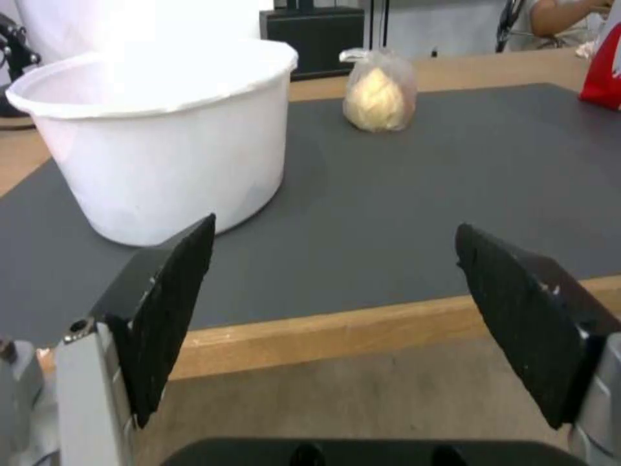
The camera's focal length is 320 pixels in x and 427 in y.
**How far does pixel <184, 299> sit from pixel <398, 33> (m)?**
3.122

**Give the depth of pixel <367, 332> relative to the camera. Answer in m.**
0.206

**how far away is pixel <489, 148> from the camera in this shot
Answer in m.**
0.368

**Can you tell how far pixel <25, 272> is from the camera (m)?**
0.238

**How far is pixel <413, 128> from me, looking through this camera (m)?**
0.416

